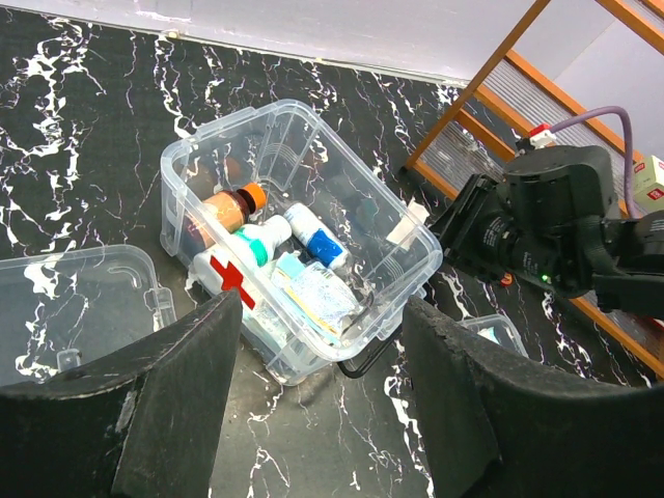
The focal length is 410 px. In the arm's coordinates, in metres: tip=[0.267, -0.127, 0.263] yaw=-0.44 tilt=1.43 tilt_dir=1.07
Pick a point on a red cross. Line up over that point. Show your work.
Red cross: at (231, 275)
Spot straight below the gripper: (211, 413)
Gap right in the picture ≈ -0.009 m (measured in the arm's xy plane; from this camera angle, the point appears right of the landing spot)
Gap up in the picture ≈ 0.096 m
Picture right, in the arm's axes = (cos(yaw), sin(yaw)) = (cos(-0.44), sin(-0.44)) = (0.905, -0.426)
Picture up, in the arm's axes = (-sin(yaw), cos(yaw)) = (0.426, 0.905)
Move = gap right × picture right + gap up × picture up = -0.009 × (0.905, -0.426) + 0.096 × (0.426, 0.905) = (0.033, 0.091) m
Target = tip + move = (0.267, -0.127) + (0.033, 0.091) = (0.300, -0.036) m
Length of the move = √(0.033² + 0.091²) = 0.097 m
Lined up to begin with (within 0.02 m)? 0.097 ≥ 0.02, so no
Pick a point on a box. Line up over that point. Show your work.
Box: at (277, 145)
Spot straight below the gripper: (211, 413)
Gap right in the picture ≈ 0.020 m
Gap up in the picture ≈ 0.257 m
Picture right, in the arm's axes = (cos(yaw), sin(yaw)) = (cos(-0.44), sin(-0.44)) = (0.905, -0.426)
Picture up, in the arm's axes = (-sin(yaw), cos(yaw)) = (0.426, 0.905)
Move = gap right × picture right + gap up × picture up = 0.020 × (0.905, -0.426) + 0.257 × (0.426, 0.905) = (0.128, 0.224) m
Target = tip + move = (0.267, -0.127) + (0.128, 0.224) = (0.395, 0.097) m
Length of the move = √(0.128² + 0.224²) = 0.258 m
Lined up to begin with (within 0.02 m)? 0.258 ≥ 0.02, so no
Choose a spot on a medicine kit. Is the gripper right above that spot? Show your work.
Medicine kit: at (275, 215)
Spot straight below the gripper: (211, 413)
Gap right in the picture ≈ 0.034 m
Gap up in the picture ≈ 0.196 m
Picture right, in the arm's axes = (cos(yaw), sin(yaw)) = (cos(-0.44), sin(-0.44)) = (0.905, -0.426)
Picture up, in the arm's axes = (-sin(yaw), cos(yaw)) = (0.426, 0.905)
Move = gap right × picture right + gap up × picture up = 0.034 × (0.905, -0.426) + 0.196 × (0.426, 0.905) = (0.114, 0.163) m
Target = tip + move = (0.267, -0.127) + (0.114, 0.163) = (0.381, 0.036) m
Length of the move = √(0.114² + 0.163²) = 0.199 m
Lined up (within 0.02 m)? 0.199 ≥ 0.02, so no
